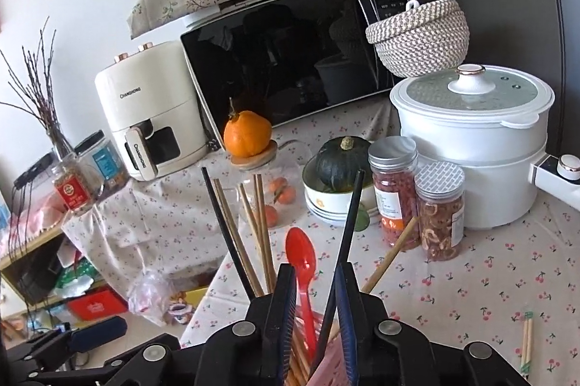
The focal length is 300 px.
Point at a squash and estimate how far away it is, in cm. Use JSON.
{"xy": [247, 133], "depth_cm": 43.2}
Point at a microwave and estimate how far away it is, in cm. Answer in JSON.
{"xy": [290, 53], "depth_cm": 50.1}
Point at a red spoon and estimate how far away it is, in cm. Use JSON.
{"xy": [300, 252], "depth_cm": 23.8}
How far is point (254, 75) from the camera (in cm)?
50.7
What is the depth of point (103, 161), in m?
0.576
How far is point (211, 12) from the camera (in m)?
0.416
